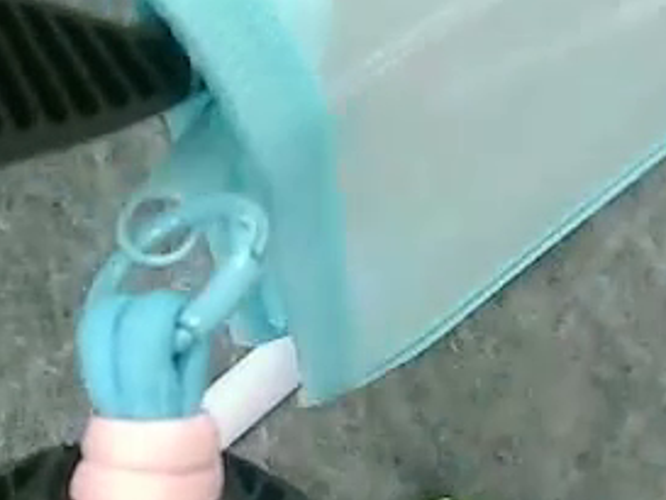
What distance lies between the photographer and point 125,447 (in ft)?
0.374

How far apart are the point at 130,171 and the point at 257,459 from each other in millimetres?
68

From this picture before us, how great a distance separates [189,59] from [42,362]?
0.115 m

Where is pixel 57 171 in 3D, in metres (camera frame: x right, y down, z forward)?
(-0.058, -0.017, 0.228)

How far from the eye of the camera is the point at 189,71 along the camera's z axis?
0.132 metres

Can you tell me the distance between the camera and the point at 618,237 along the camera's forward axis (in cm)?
25.6

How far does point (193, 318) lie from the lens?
0.377 ft

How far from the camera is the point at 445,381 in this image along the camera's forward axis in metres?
0.246

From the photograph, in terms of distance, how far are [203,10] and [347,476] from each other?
5.44 inches

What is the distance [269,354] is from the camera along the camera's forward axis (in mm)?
233

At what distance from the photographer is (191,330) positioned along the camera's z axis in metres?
0.115

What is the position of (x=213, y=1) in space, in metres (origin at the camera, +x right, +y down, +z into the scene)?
(-0.014, -0.029, 0.128)

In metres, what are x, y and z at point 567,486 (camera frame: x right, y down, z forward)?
(0.052, 0.053, 0.252)

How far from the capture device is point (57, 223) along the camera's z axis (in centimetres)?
22.7

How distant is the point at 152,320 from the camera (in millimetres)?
114
